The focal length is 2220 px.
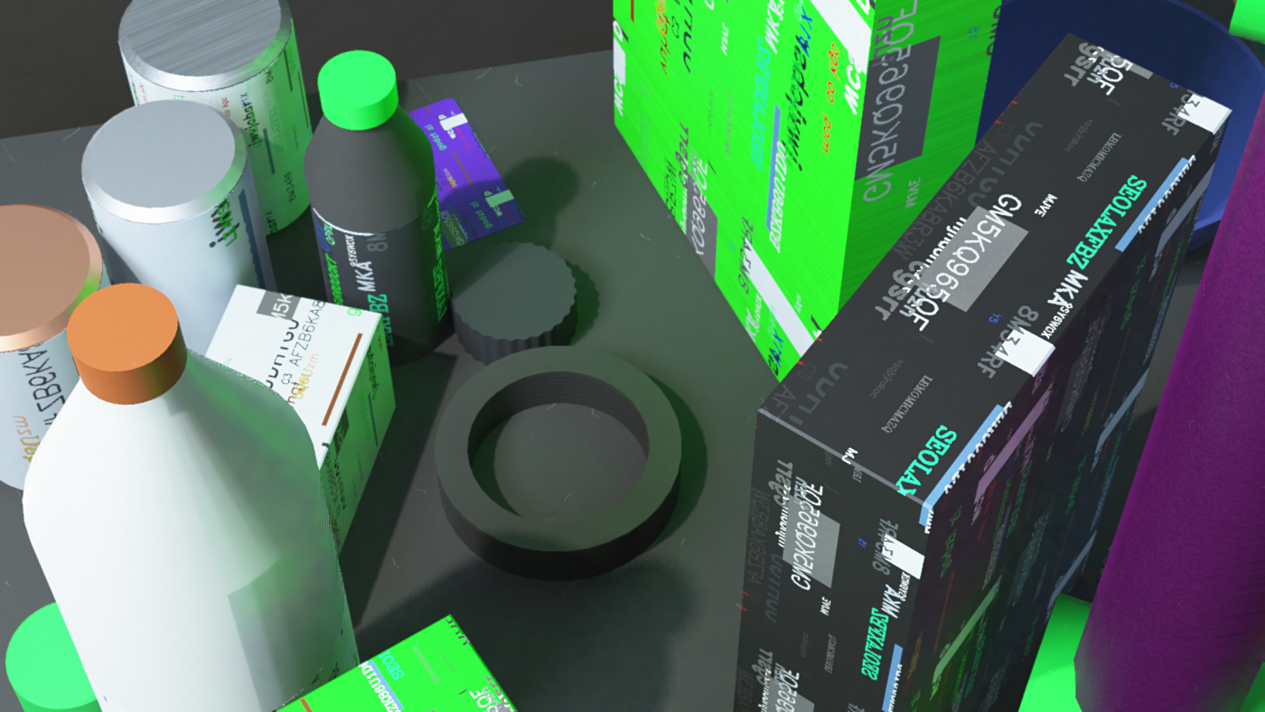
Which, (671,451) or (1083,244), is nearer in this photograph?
(1083,244)

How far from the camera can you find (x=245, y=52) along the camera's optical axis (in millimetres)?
940

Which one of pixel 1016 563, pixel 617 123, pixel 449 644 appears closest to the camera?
pixel 449 644

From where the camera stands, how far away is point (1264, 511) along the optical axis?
0.588 m

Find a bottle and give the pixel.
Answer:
(378, 207)

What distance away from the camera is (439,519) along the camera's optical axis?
93.3 cm

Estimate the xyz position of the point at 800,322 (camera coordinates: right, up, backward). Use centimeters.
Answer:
(7.0, 1.4, -92.0)

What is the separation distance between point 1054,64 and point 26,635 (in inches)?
16.29

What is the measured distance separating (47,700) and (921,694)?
307 mm

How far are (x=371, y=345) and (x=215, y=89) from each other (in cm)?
13.1

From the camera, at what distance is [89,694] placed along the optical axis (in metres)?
0.787

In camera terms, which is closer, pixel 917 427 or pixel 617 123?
pixel 917 427

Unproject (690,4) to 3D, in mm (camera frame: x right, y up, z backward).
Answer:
(24, 143, -904)

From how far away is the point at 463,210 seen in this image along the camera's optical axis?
1.031 metres

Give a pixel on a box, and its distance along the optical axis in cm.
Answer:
[972, 403], 62.2 cm

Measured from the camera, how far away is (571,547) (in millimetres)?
897

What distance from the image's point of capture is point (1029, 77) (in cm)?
104.9

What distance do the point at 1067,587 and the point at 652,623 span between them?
16.9 cm

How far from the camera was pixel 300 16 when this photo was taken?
4.734 feet
